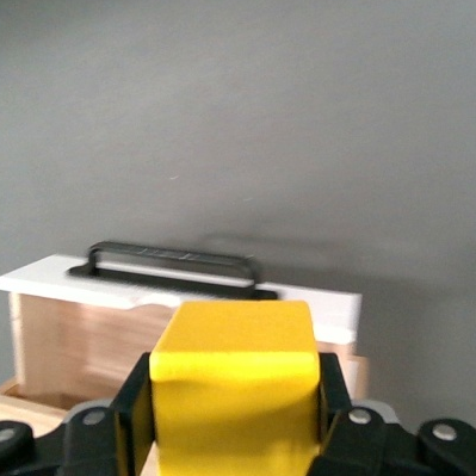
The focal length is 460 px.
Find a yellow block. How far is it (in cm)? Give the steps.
Pixel: (234, 364)
Endpoints: (153, 402), (316, 402)
Span in the image = 316 − 153 = 163 px
Actual span ≈ 4.5 cm
Distance = focal length × actual span / span in the image = 460 × 4.5 / 163 = 12.7 cm
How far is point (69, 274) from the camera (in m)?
0.43
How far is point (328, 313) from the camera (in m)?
0.38
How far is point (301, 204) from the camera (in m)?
0.52
